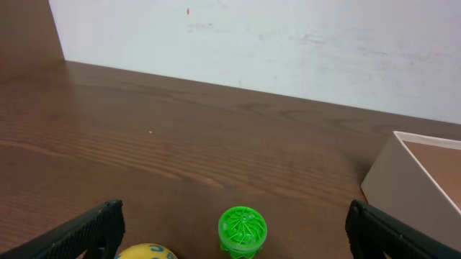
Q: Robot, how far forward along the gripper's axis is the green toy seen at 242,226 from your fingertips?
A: Around 10.0 cm to go.
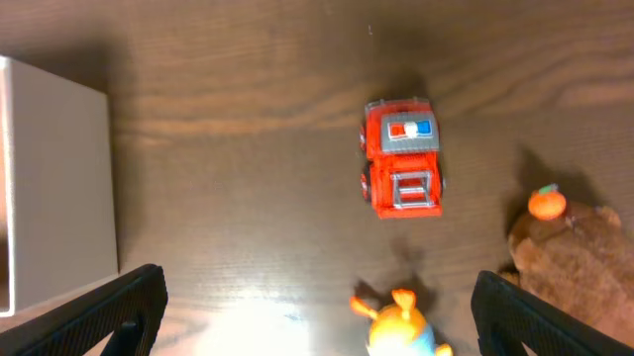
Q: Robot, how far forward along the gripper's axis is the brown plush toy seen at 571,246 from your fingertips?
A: Around 11.8 cm to go.
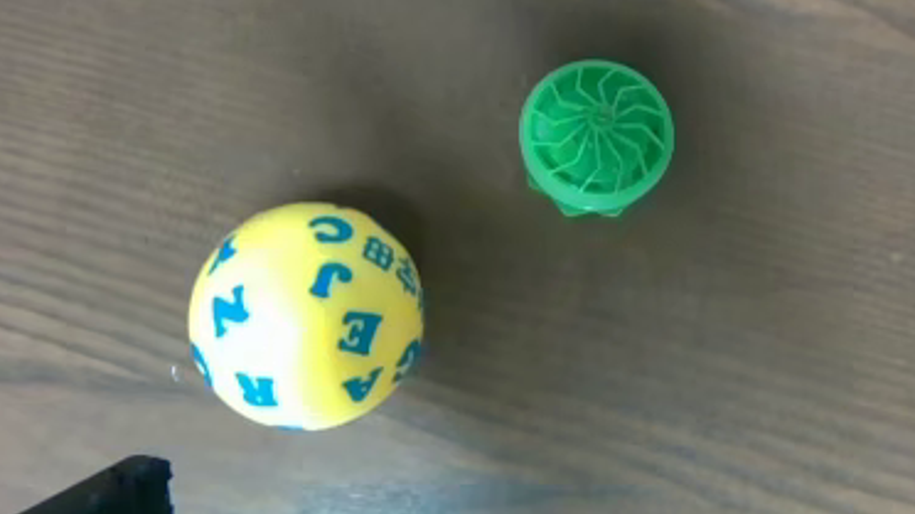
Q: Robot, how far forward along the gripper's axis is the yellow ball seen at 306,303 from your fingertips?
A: Around 10.5 cm to go.
